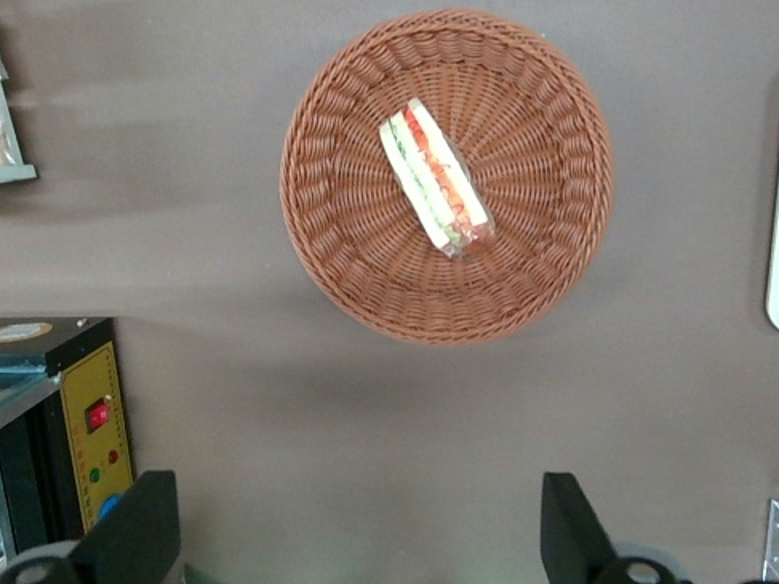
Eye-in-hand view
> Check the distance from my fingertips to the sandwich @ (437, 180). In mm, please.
My estimate: 367 mm.
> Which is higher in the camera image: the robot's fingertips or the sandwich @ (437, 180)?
In the camera image, the sandwich @ (437, 180) appears higher than the robot's fingertips.
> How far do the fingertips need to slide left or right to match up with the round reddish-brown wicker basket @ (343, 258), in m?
Best guess: 0.050 m to the left.
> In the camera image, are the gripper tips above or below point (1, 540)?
The gripper tips appear above point (1, 540) in the camera image.
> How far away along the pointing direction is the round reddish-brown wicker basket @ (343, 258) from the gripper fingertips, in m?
Around 0.442 m forward.
